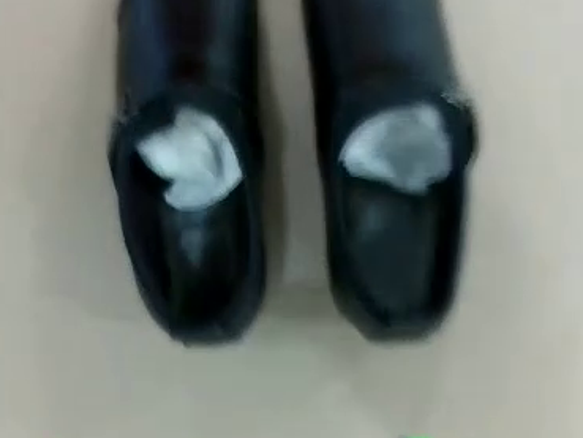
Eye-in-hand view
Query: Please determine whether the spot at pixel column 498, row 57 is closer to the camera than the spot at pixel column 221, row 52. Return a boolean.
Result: false
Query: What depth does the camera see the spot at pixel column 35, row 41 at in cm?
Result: 34.7 centimetres
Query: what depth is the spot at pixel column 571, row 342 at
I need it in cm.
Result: 35.6 centimetres
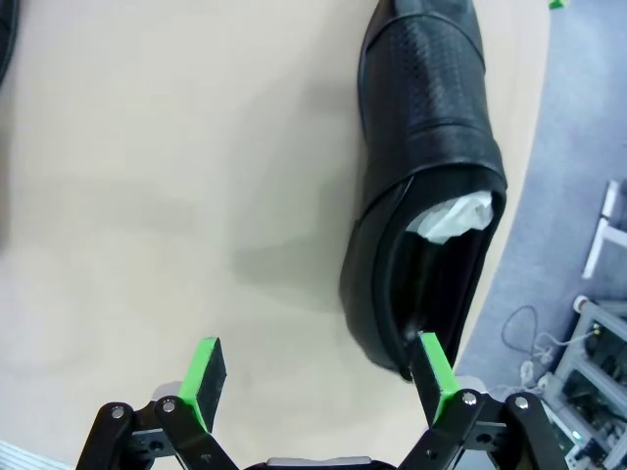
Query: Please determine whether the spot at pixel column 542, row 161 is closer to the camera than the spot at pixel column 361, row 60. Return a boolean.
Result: false
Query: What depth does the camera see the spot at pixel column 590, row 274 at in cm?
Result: 148.8 centimetres
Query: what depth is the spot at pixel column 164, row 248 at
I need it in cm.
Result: 23.7 centimetres
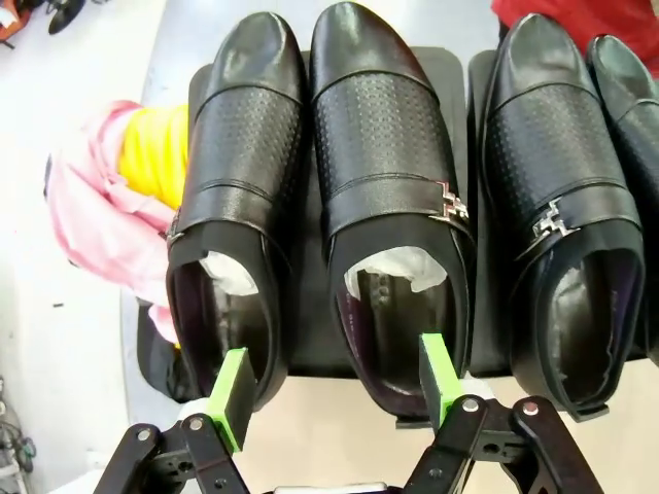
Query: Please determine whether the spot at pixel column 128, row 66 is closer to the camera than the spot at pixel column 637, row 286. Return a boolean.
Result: false
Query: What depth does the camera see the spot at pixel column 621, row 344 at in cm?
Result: 17.7 centimetres
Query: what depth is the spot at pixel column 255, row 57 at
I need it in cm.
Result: 22.3 centimetres
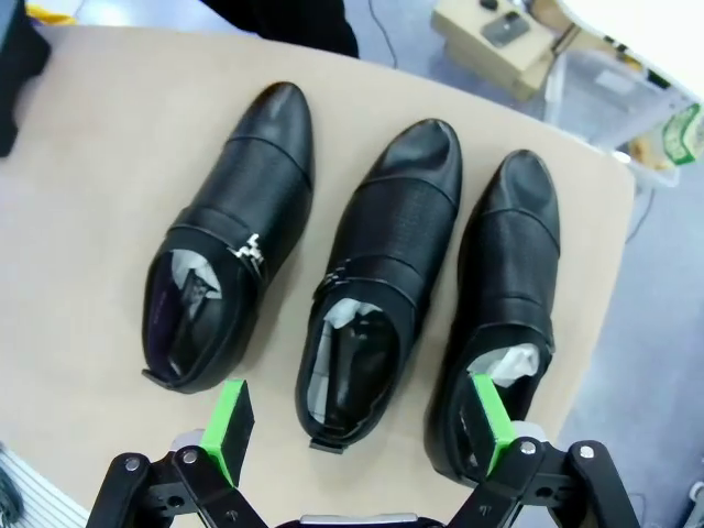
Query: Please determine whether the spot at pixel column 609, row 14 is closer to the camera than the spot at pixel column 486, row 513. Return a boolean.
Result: false
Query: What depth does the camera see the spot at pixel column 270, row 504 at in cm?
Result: 35.2 centimetres
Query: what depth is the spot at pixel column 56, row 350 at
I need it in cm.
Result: 37.2 centimetres
